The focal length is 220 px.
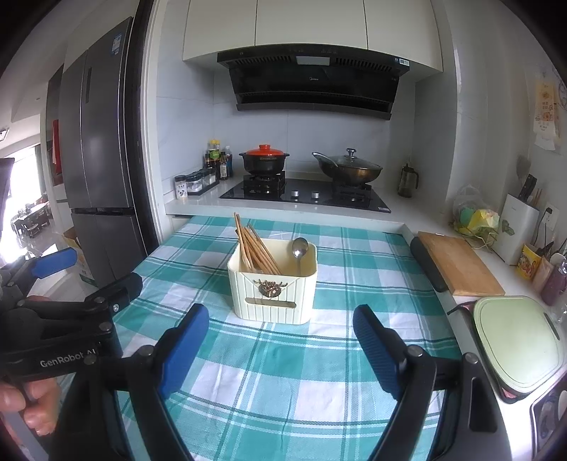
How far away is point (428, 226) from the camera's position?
2.396 feet

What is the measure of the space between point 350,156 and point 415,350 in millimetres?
1037

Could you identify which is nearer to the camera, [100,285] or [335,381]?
[335,381]

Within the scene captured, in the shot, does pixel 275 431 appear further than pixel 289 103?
No

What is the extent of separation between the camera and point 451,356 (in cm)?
30.4

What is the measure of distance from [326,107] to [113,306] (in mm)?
1260

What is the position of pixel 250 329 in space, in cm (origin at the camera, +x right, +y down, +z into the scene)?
(-5.9, 16.8, 41.2)

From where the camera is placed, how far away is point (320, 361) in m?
0.346

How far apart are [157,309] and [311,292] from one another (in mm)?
354

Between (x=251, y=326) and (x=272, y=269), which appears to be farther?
(x=272, y=269)

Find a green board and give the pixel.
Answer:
[514,344]

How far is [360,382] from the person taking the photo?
301 millimetres

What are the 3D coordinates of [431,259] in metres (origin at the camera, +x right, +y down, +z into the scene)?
(0.437, 0.042, 0.516)

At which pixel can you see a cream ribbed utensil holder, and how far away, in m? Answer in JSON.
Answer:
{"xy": [273, 294], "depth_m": 0.385}

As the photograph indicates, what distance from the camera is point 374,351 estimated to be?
0.299 ft

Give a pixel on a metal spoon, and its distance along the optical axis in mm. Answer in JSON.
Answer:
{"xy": [299, 252], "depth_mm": 468}

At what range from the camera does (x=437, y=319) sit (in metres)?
0.401

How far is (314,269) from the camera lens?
398 millimetres

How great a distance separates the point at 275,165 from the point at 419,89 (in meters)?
1.005

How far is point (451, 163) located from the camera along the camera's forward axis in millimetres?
666

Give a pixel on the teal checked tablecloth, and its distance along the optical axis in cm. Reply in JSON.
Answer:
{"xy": [284, 372], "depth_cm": 32.8}
